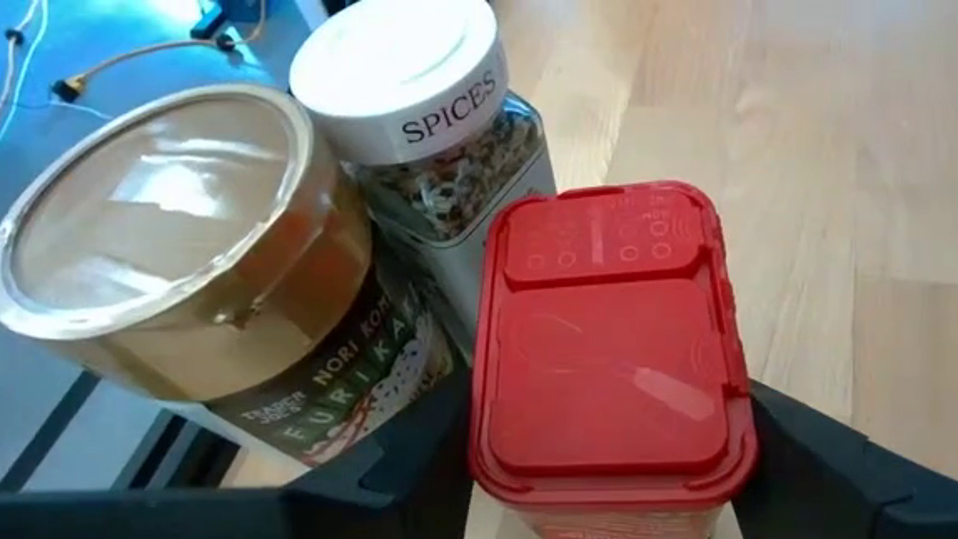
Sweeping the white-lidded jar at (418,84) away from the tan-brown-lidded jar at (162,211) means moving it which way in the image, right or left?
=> right
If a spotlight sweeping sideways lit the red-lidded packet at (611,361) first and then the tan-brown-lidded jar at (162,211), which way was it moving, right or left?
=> left
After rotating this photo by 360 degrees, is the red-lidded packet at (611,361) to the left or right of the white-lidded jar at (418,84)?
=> right
